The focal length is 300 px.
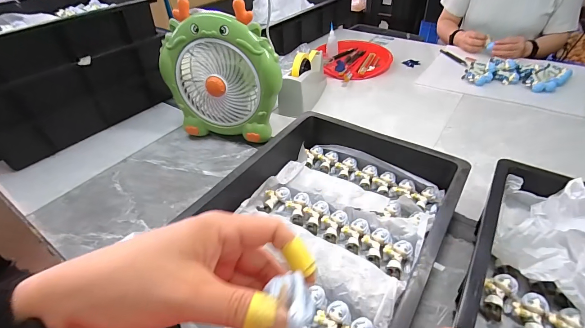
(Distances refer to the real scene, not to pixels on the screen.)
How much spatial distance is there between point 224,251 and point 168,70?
550mm

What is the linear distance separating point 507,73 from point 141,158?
3.063ft

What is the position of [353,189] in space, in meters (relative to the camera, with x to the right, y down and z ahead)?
(0.103, 0.043, 0.510)

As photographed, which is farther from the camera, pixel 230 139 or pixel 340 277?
pixel 230 139

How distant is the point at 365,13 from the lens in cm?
220.1

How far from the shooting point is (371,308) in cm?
36.6

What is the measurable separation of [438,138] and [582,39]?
161.7 centimetres

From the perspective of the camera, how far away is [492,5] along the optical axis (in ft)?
3.334

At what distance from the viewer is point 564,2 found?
90.2 cm

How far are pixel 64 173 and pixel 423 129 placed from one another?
82.4 centimetres

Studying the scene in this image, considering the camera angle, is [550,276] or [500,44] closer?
[550,276]

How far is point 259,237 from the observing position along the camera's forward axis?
18.2cm

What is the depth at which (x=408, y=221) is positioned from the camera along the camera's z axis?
459mm

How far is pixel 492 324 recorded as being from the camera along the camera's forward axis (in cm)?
36.6

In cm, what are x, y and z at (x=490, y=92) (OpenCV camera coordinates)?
(51.2, -18.6, 77.1)

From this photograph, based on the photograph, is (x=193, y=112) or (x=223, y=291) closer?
(x=223, y=291)

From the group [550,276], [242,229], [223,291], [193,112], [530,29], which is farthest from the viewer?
[530,29]

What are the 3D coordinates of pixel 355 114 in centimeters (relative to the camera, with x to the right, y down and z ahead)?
(15.6, -12.4, 74.9)

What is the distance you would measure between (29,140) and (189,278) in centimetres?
70.4

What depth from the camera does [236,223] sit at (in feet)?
0.577

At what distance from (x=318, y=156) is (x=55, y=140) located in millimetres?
577

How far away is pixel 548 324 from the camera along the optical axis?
0.350 m

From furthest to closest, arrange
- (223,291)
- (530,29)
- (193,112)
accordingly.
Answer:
(530,29)
(193,112)
(223,291)
